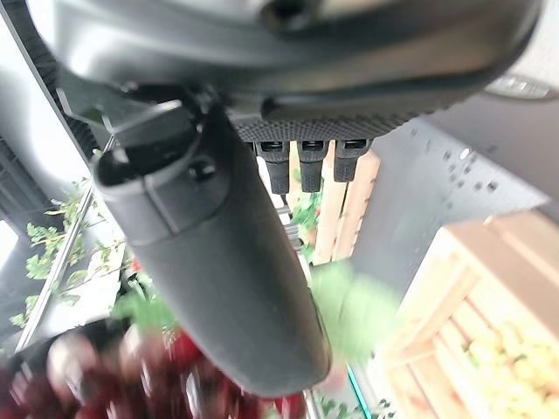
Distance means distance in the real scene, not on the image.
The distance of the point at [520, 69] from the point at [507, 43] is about 0.834 meters.
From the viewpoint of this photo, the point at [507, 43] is 0.045 meters away.
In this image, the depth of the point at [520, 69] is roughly 0.606 meters.
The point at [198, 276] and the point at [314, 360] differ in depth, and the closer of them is the point at [198, 276].
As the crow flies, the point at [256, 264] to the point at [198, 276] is 0.014 meters.
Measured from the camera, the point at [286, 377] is 0.081 meters away.
